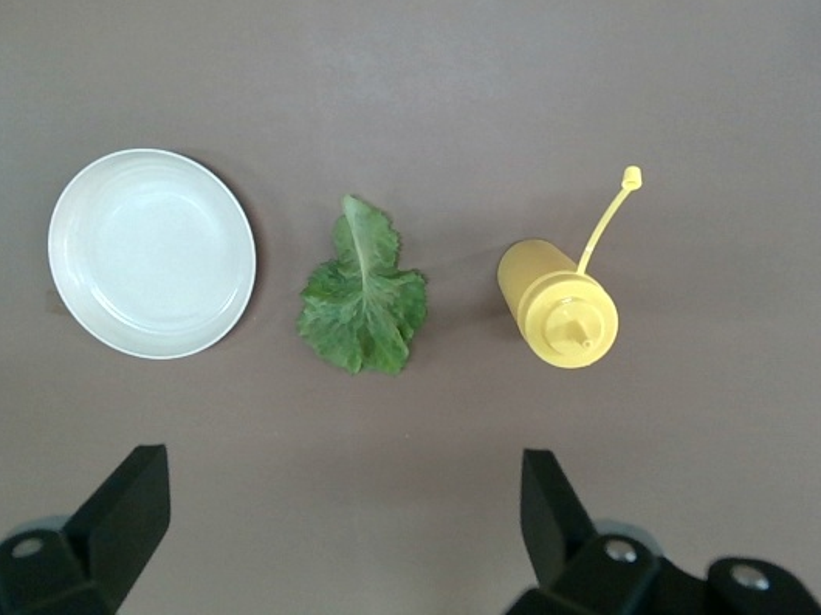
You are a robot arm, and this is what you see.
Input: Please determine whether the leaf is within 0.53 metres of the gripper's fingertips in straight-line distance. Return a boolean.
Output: true
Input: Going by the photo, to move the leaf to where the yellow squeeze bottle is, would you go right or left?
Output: right
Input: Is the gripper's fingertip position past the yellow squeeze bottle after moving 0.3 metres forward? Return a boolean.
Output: true
